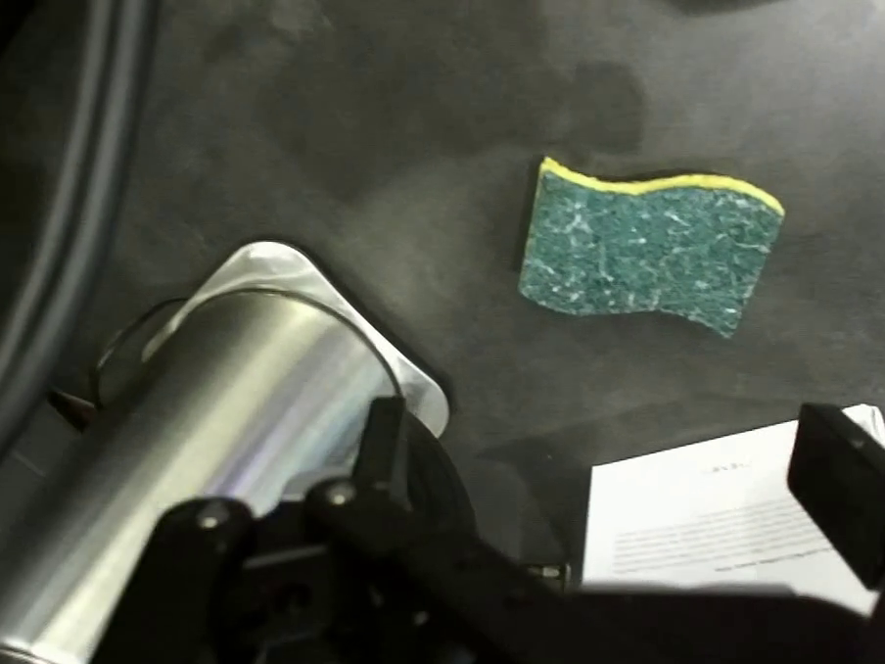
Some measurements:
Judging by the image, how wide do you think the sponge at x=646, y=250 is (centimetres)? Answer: approx. 6.5 cm
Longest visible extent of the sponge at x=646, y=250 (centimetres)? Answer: approx. 11.1 cm
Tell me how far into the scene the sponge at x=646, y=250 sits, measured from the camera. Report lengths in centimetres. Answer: approx. 34.0 cm
